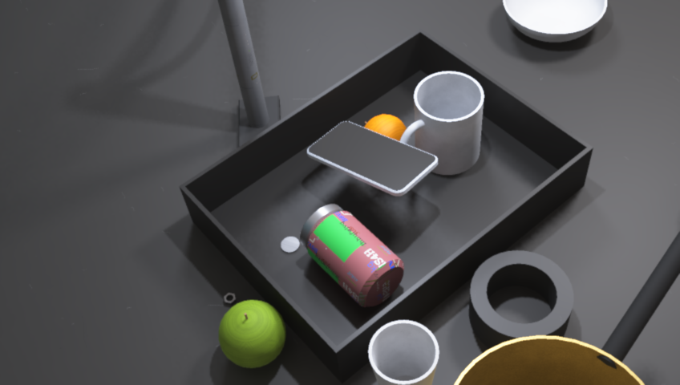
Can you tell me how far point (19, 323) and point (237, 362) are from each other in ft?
0.953

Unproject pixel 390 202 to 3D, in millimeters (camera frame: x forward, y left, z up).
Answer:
(1056, -64, -13)

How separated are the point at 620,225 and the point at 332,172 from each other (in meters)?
0.367

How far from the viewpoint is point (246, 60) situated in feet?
3.411

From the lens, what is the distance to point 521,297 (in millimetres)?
960

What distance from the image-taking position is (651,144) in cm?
108.1

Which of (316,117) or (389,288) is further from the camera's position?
(316,117)

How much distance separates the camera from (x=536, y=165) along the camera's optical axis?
1072mm

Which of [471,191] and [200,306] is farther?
[471,191]

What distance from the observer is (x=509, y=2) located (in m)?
1.234

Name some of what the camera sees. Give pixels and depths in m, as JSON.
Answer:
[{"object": "coin", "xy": [289, 245], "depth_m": 1.027}, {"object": "jar", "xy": [352, 255], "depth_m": 0.931}]

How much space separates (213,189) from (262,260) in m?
0.112

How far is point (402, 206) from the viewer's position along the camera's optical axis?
1.050 metres

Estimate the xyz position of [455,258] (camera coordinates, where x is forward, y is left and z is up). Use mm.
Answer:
(914, -127, -73)

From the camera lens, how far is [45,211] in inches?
43.26

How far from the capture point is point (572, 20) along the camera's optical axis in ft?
4.040

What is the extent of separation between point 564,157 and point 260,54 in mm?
480
